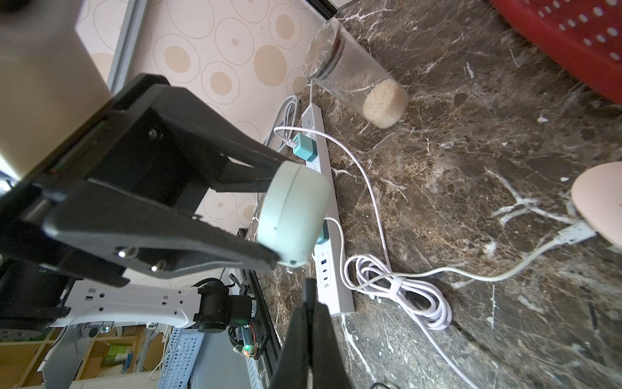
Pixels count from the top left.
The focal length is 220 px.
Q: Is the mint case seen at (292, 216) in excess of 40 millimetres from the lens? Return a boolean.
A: true
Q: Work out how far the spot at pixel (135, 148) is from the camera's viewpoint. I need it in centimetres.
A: I'd estimate 10.5 centimetres.
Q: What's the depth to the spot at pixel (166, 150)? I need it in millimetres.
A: 122 millimetres, roughly.
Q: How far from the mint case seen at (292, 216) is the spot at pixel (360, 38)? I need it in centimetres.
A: approx 52.9 centimetres
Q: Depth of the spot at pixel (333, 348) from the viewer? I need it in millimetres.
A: Roughly 68 millimetres from the viewpoint.
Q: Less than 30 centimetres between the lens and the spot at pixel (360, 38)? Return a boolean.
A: false
